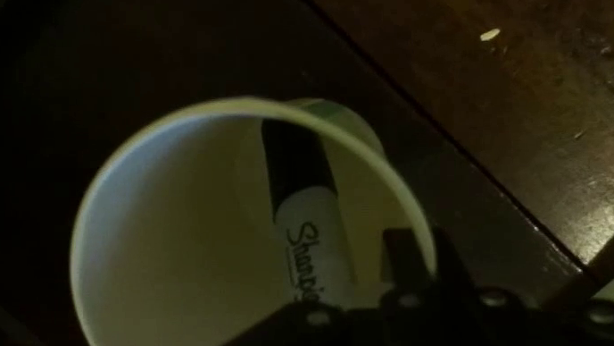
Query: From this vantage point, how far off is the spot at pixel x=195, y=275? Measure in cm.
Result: around 21.2 cm
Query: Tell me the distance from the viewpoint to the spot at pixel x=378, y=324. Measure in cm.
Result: around 12.6 cm
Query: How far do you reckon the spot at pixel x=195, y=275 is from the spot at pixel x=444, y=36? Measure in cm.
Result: around 15.8 cm
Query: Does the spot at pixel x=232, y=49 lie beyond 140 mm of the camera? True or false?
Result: true
